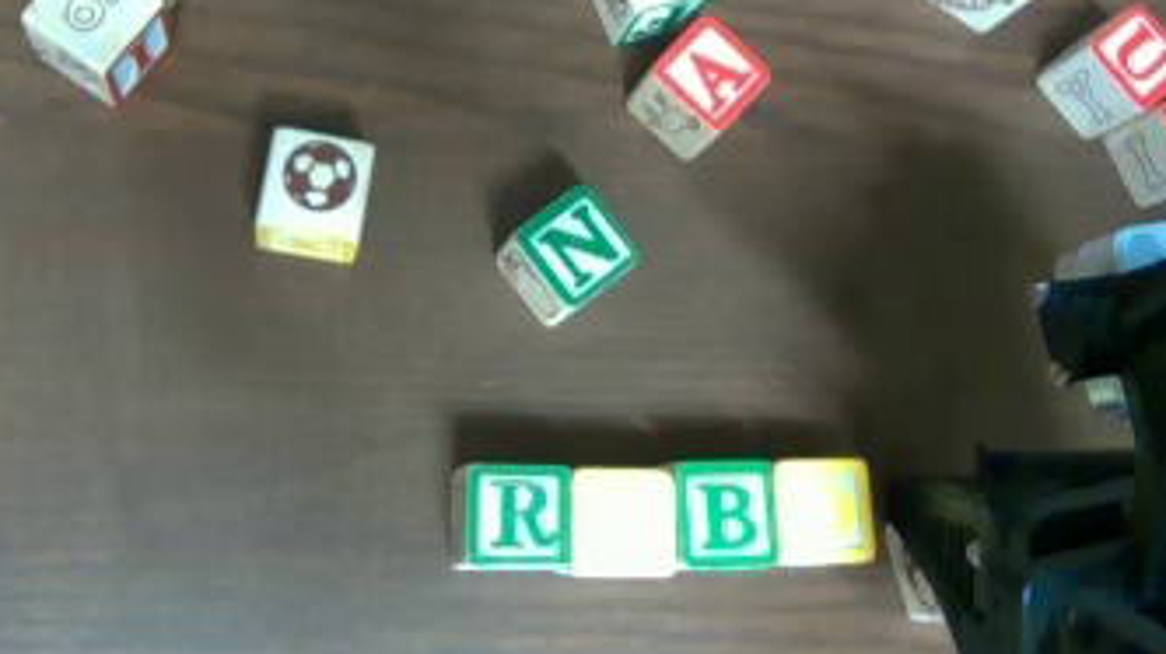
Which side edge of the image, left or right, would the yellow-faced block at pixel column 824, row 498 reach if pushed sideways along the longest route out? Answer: left
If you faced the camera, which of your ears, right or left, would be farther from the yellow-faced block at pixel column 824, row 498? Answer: right
